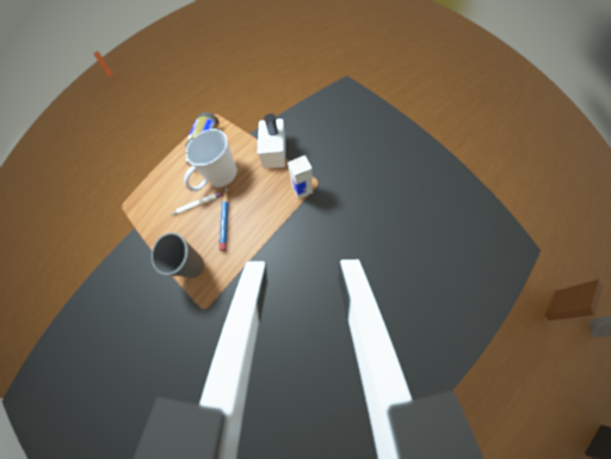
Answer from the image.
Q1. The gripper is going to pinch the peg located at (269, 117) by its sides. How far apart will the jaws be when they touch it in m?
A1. ~0.025 m.

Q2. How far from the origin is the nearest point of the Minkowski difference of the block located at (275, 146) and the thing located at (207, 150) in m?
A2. ~0.056 m.

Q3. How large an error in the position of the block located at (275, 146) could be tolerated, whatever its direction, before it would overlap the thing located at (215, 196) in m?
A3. ~0.107 m.

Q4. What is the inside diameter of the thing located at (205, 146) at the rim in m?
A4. ~0.087 m.

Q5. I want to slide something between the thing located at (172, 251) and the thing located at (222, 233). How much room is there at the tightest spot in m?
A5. ~0.039 m.

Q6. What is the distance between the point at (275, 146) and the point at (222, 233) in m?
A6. ~0.206 m.

